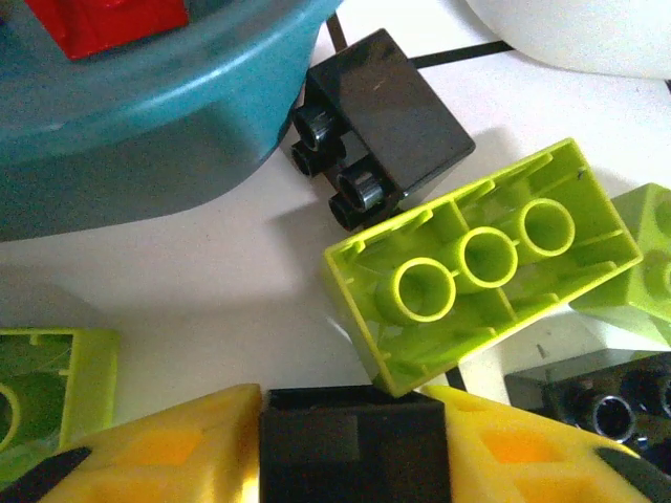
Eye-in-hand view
How far is the surface at (629,22) from where the picture was taken? [millimetres] Answer: 98 mm
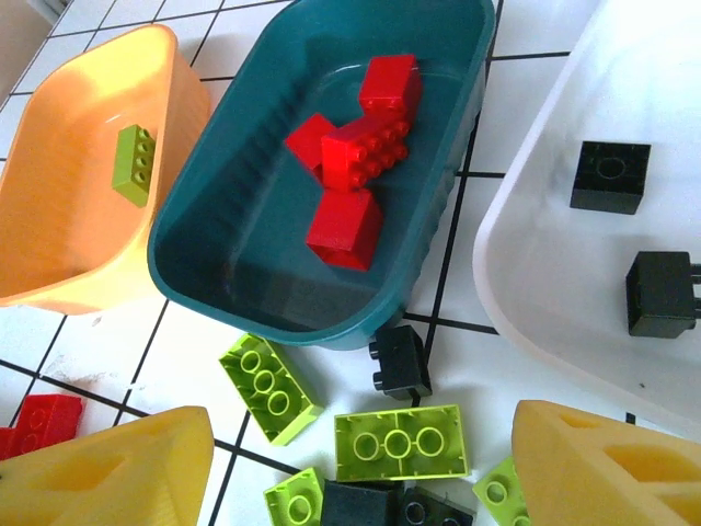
How far is the surface at (101,141) from where the picture was taken? [millimetres] Answer: 428 mm
